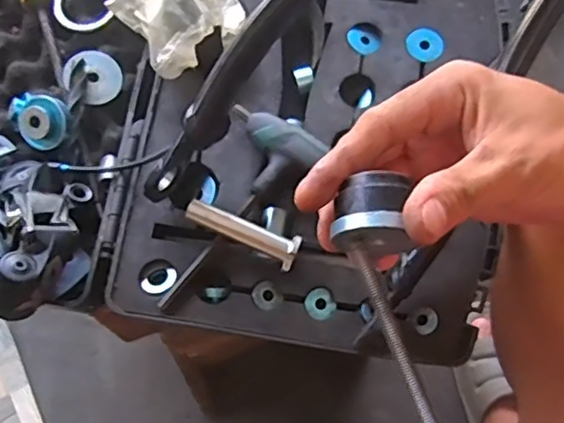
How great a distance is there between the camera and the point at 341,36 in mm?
460

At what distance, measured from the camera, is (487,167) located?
244 mm

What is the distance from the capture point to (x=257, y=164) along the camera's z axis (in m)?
0.43

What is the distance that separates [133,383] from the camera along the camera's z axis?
802mm

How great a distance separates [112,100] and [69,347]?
1.539ft

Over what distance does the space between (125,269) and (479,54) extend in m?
0.30

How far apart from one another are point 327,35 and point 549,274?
0.788 feet

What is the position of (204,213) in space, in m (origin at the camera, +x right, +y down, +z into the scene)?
(-0.049, 0.003, 0.385)

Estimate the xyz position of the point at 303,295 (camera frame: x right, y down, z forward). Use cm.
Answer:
(1.6, 5.8, 39.3)

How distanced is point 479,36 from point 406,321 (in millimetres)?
224

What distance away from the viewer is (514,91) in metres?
0.26

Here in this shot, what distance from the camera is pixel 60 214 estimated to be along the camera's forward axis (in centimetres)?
37.2

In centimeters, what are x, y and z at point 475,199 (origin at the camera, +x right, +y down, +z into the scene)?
(8.0, -0.4, 23.8)

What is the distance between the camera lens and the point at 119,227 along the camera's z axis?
0.41 meters

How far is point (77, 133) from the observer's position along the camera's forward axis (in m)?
0.46

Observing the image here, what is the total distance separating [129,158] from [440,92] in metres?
0.24

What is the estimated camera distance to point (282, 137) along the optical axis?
0.41m

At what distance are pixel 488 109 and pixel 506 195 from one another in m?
0.04
